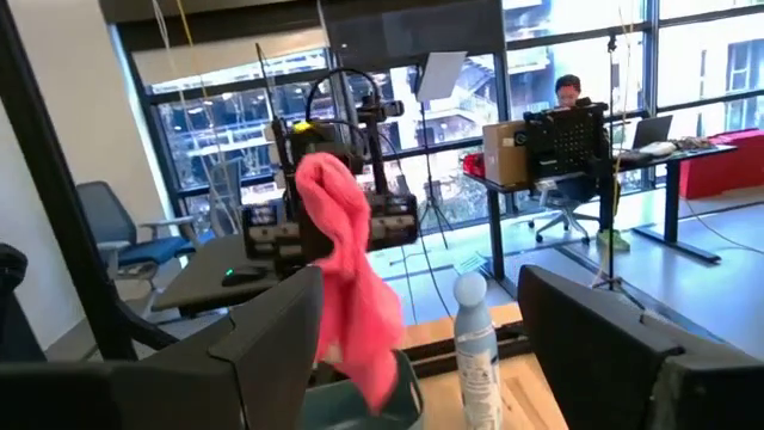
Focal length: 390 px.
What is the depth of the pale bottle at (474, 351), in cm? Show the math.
True size ≈ 5.7 cm
Edge pixels: (456, 353), (497, 349)
Apparent size = √((497 − 456)² + (353 − 349)²) = 41 px
Depth = focal length × true size ÷ apparent size = 390 × 5.7 ÷ 41 = 54.2 cm
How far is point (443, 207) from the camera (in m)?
3.771
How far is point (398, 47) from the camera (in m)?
3.424
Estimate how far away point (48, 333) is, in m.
2.745
